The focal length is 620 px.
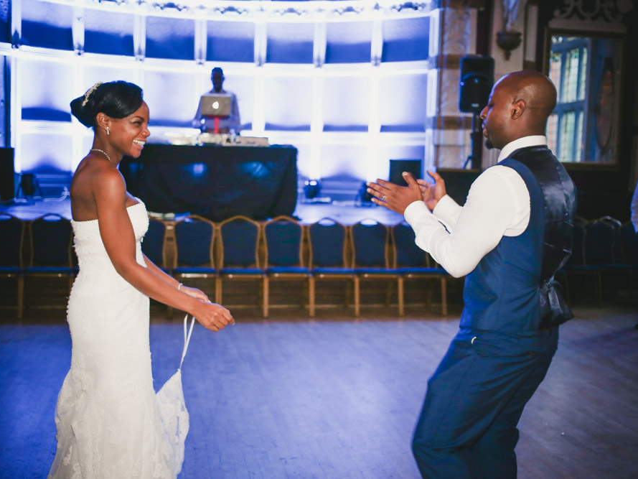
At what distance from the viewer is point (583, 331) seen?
19.0ft

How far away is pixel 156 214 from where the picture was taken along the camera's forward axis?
22.6 feet

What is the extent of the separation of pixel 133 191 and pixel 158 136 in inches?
33.7

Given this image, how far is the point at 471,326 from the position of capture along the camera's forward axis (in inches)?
74.7

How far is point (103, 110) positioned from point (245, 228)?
4301 millimetres

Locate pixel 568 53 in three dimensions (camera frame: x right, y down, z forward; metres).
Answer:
(3.59, -2.67, 8.98)

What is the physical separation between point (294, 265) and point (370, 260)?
2.62 feet

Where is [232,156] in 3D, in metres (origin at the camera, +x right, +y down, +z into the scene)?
(-0.97, -0.92, 6.95)

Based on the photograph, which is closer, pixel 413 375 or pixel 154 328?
pixel 413 375

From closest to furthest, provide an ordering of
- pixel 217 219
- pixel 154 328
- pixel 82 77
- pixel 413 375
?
pixel 413 375, pixel 154 328, pixel 217 219, pixel 82 77

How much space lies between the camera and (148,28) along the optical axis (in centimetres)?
1097

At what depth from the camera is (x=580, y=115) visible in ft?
30.0

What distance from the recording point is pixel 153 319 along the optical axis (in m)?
5.96

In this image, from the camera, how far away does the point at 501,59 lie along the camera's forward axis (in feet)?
27.6

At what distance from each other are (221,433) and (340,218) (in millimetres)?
5092

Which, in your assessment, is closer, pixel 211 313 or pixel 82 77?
pixel 211 313

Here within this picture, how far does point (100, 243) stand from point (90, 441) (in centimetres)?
63

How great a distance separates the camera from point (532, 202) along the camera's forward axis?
71.8 inches

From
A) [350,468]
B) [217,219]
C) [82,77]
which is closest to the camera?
[350,468]

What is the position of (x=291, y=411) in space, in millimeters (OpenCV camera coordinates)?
(-160, 1007, 3645)

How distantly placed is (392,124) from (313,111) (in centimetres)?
145

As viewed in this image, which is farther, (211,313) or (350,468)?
(350,468)

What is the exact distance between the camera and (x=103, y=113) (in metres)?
1.98
